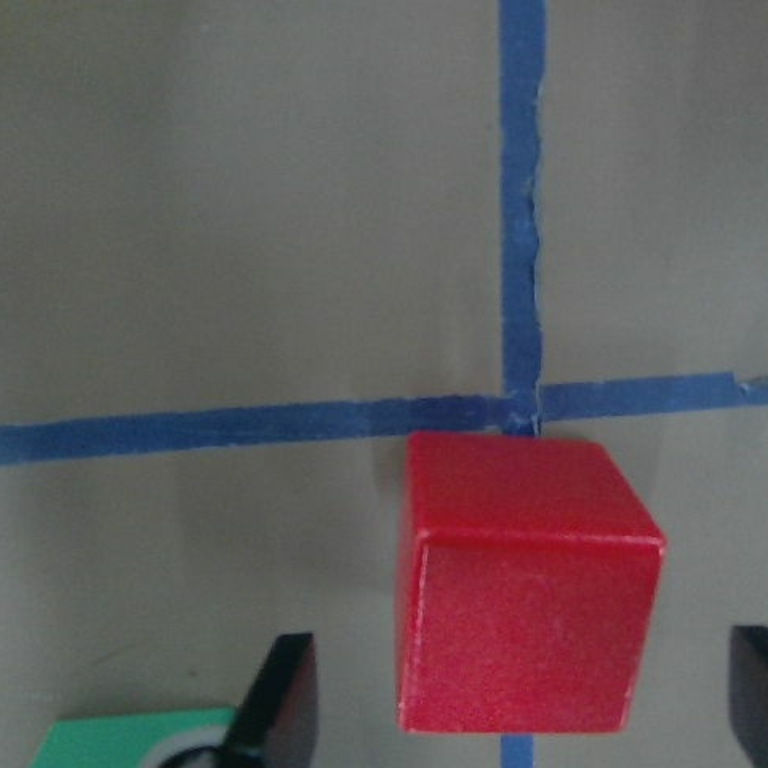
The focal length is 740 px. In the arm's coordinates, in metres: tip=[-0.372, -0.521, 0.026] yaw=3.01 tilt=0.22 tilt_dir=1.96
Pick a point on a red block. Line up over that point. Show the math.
Red block: at (532, 548)
Spot straight below the gripper: (517, 652)
Gap right in the picture ≈ 0.001 m
Gap up in the picture ≈ 0.030 m
Picture right, in the arm's axes = (cos(yaw), sin(yaw)) = (cos(3.01), sin(3.01)) = (-0.991, 0.131)
Picture up, in the arm's axes = (-sin(yaw), cos(yaw)) = (-0.131, -0.991)
Move = gap right × picture right + gap up × picture up = 0.001 × (-0.991, 0.131) + 0.030 × (-0.131, -0.991) = (-0.005, -0.030) m
Target = tip + move = (-0.372, -0.521) + (-0.005, -0.030) = (-0.377, -0.551) m
Distance to move = √((-0.005)² + (-0.030)²) = 0.030 m
Lined up before the move (within 0.02 m)? 0.030 ≥ 0.02, so no
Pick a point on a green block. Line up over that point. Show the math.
Green block: at (98, 743)
Spot straight below the gripper: (517, 652)
Gap right in the picture ≈ -0.104 m
Gap up in the picture ≈ -0.040 m
Picture right, in the arm's axes = (cos(yaw), sin(yaw)) = (cos(3.01), sin(3.01)) = (-0.991, 0.131)
Picture up, in the arm's axes = (-sin(yaw), cos(yaw)) = (-0.131, -0.991)
Move = gap right × picture right + gap up × picture up = -0.104 × (-0.991, 0.131) + (-0.040) × (-0.131, -0.991) = (0.108, 0.026) m
Target = tip + move = (-0.372, -0.521) + (0.108, 0.026) = (-0.264, -0.495) m
Distance to move = √(0.108² + 0.026²) = 0.111 m
Lined up before the move (within 0.02 m)? 0.111 ≥ 0.02, so no
